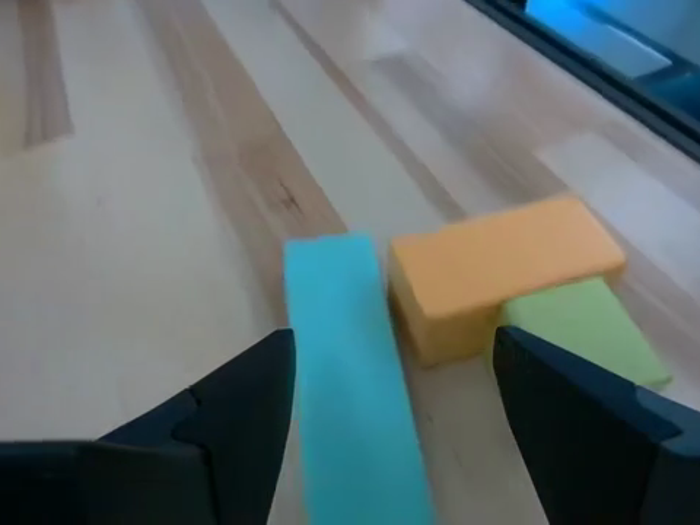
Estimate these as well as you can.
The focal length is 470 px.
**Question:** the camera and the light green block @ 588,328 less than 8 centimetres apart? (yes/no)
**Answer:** No.

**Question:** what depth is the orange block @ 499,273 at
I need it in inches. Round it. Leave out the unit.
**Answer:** 5

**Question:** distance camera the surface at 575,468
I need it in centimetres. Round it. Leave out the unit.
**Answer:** 7

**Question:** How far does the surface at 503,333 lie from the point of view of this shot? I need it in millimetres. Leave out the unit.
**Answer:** 102

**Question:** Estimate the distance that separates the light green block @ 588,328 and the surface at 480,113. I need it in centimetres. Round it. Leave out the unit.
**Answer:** 13

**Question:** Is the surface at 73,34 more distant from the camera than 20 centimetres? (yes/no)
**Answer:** Yes.

